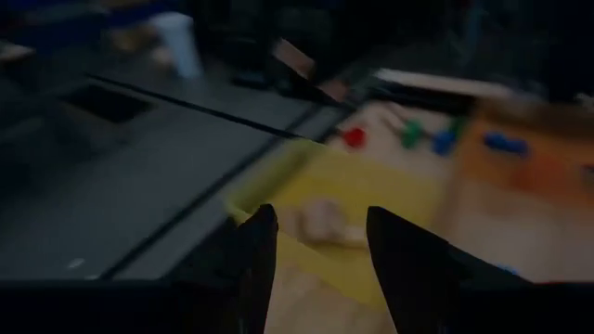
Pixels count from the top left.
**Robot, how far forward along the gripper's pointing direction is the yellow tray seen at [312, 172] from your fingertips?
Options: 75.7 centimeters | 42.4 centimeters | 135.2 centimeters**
42.4 centimeters

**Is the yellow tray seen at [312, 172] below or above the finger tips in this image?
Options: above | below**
above

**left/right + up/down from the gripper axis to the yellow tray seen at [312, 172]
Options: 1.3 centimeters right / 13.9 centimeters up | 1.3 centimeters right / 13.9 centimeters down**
1.3 centimeters right / 13.9 centimeters down

